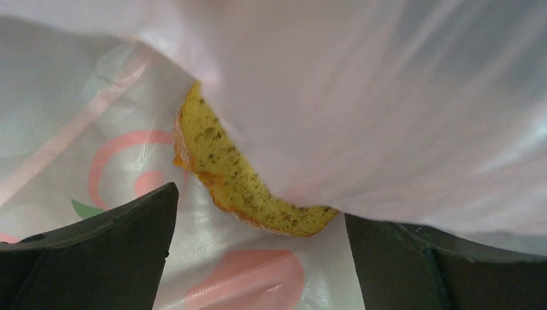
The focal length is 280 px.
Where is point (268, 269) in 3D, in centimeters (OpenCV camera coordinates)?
(-0.3, 7.3, 17.9)

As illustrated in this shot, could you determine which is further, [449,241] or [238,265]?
[238,265]

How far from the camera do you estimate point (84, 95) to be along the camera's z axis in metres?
0.17

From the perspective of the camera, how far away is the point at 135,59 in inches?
6.76

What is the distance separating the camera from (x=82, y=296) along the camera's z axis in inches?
2.88

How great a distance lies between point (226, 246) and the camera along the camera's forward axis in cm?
17.8

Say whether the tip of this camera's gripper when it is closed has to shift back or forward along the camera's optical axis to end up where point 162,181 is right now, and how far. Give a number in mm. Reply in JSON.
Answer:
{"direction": "forward", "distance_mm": 26}

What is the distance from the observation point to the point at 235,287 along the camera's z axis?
0.586 ft

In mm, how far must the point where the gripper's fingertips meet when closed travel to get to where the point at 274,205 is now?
12

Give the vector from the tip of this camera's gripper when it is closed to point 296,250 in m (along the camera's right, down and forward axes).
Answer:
(0.021, 0.043, 0.029)

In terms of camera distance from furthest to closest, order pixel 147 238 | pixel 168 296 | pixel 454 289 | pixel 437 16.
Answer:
pixel 168 296 > pixel 437 16 > pixel 147 238 > pixel 454 289

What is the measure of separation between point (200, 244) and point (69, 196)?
8.8 centimetres

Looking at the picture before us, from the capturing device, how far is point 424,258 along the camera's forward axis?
69mm

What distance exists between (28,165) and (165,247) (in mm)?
121

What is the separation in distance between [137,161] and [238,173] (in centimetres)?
7.3

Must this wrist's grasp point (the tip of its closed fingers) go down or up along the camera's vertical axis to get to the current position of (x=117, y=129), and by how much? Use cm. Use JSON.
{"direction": "up", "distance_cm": 3.5}

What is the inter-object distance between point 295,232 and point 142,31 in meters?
0.15

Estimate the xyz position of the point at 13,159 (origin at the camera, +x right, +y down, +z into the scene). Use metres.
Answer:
(-0.164, 0.002, 0.174)

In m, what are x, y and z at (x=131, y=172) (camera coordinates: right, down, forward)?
(-0.089, 0.010, 0.175)

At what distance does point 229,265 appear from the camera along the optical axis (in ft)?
0.58

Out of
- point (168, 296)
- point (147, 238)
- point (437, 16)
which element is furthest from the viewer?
point (168, 296)

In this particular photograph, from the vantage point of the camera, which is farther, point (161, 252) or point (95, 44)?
point (95, 44)

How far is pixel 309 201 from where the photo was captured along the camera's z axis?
0.515ft

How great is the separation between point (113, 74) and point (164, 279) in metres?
0.13

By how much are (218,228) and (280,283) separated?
0.05m

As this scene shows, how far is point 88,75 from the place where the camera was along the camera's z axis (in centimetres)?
17.2

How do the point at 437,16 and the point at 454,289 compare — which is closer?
the point at 454,289
